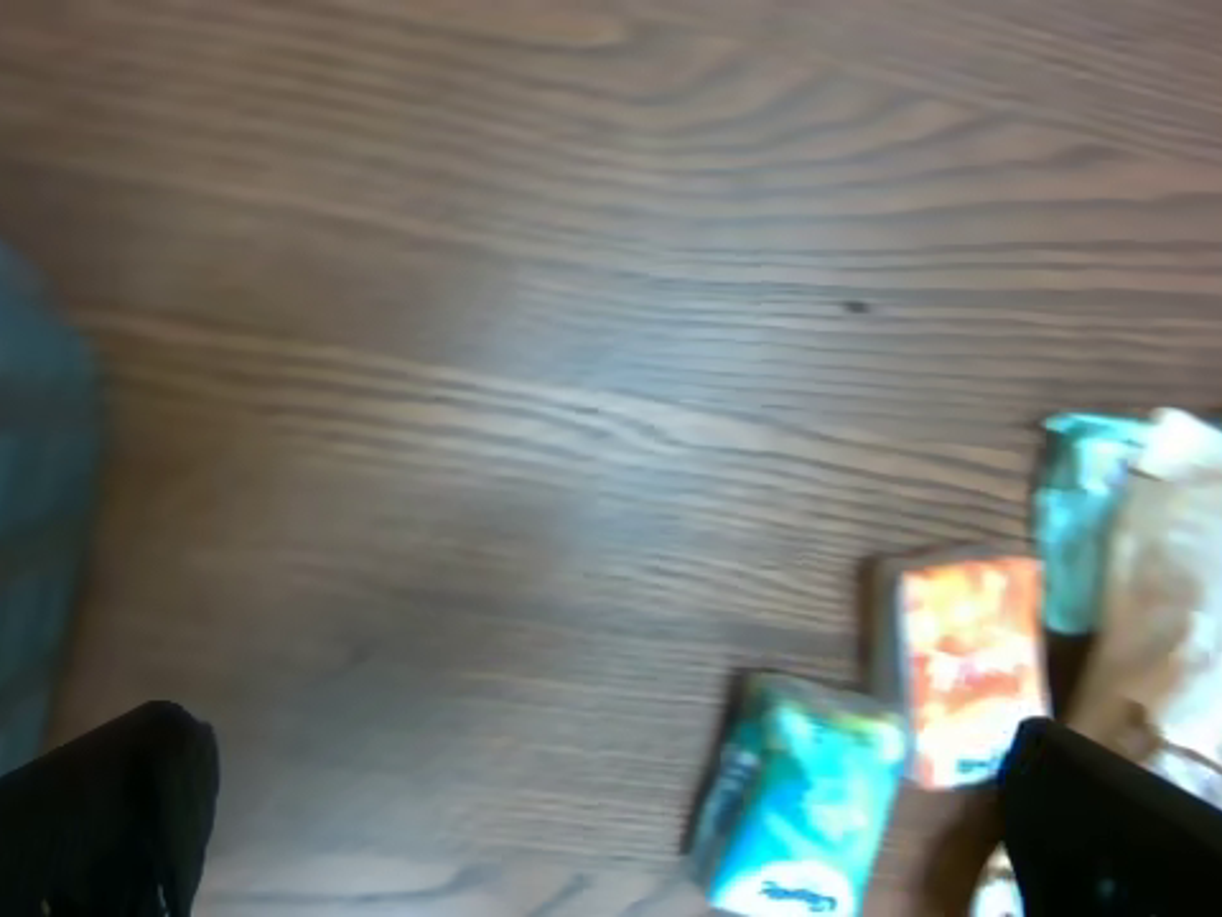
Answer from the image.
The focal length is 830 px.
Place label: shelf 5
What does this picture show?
It shows a wooden surface seen from a robot's wrist or hand-held gripper, with several colourful packets gathered toward the lower right.
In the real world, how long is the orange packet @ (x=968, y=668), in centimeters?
7.6
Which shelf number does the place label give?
The label gives shelf 5.
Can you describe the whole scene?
A brown surface with a strong wood grain fills most of the view, and much of it is empty. Small packets in teal, blue and orange sit at the lower right beside a crinkled, pale item, while part of a dark blue-grey object shows at the left edge. Two black gripper fingers reach in from the bottom corners.
